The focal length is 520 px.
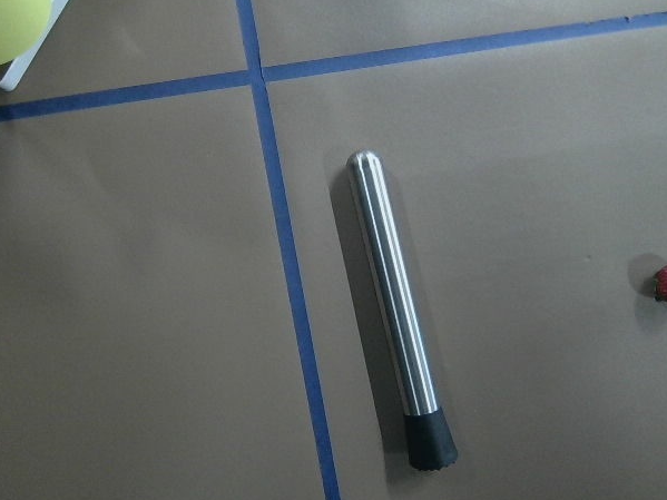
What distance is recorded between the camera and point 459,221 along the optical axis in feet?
1.160

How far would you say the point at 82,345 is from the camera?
0.326m

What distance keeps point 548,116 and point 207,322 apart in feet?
0.889

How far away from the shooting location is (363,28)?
34.6 centimetres

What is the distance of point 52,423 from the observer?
32.4 centimetres

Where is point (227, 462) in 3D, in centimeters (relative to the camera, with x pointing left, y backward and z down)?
(6.9, -33.6, 13.8)

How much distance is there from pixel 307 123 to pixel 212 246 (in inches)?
4.04

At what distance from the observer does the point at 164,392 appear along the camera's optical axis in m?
0.332

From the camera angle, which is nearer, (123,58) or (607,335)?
(123,58)

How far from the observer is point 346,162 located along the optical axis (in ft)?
1.128

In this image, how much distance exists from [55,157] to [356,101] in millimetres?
196

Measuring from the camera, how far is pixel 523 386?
35.9 centimetres

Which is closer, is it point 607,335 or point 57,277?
point 57,277

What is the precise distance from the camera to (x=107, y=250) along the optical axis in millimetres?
328

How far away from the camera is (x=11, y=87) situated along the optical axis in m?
0.317

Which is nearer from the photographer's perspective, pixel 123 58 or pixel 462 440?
pixel 123 58

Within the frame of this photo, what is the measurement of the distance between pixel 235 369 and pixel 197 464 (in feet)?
0.216

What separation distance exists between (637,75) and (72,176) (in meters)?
0.390

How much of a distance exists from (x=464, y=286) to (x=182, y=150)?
208mm

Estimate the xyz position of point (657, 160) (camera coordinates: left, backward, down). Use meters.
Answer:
(-0.232, -0.369, -0.064)

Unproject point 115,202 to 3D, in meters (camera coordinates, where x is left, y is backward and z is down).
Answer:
(0.138, -0.328, -0.030)
